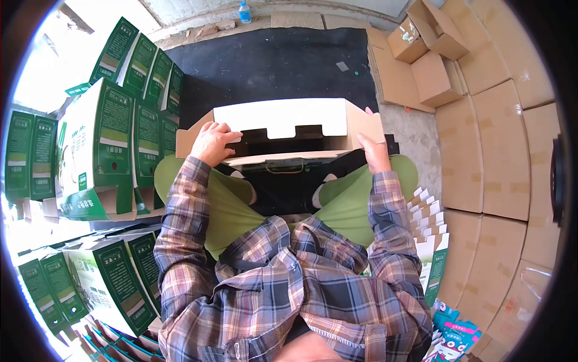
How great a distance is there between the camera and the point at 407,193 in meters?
0.38

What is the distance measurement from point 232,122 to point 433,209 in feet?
3.27

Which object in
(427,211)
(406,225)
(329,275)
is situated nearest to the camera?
(329,275)

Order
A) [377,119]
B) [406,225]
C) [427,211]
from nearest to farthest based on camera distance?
1. [406,225]
2. [377,119]
3. [427,211]

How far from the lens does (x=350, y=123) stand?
42.7 centimetres

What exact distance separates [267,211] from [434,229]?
853 millimetres

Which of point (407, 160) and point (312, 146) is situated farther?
point (312, 146)

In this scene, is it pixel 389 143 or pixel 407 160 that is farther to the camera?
pixel 389 143

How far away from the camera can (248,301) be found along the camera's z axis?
20.9 centimetres

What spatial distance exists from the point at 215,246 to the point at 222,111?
35.7 centimetres

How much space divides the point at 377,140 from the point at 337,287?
0.978 feet

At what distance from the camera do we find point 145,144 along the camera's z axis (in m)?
0.41

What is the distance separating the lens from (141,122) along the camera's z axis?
0.39m

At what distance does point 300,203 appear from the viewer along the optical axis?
87.8cm

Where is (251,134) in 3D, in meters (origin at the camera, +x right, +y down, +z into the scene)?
(-0.139, -0.191, 0.760)

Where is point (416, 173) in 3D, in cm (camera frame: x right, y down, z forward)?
(34.5, -1.7, 39.0)

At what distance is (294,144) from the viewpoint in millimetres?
756

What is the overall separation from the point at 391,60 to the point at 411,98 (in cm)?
23.4

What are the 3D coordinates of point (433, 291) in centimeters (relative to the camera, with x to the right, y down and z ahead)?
(83.9, 62.6, 62.5)

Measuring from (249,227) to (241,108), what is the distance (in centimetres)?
31.0

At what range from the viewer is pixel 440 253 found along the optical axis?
65.5cm

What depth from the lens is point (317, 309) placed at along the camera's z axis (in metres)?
0.18

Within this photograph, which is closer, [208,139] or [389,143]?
[208,139]
